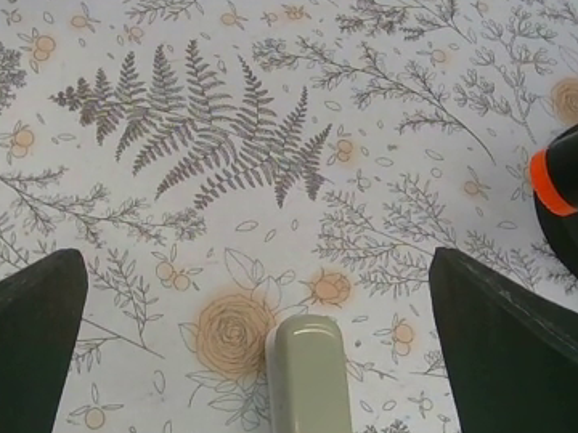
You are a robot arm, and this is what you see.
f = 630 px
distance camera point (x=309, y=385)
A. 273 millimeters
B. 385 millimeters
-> A. 273 millimeters
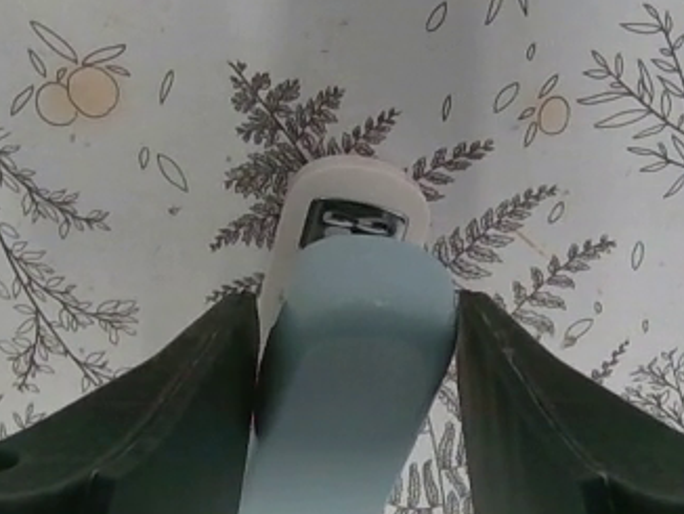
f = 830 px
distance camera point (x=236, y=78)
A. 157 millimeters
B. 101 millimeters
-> A. 157 millimeters
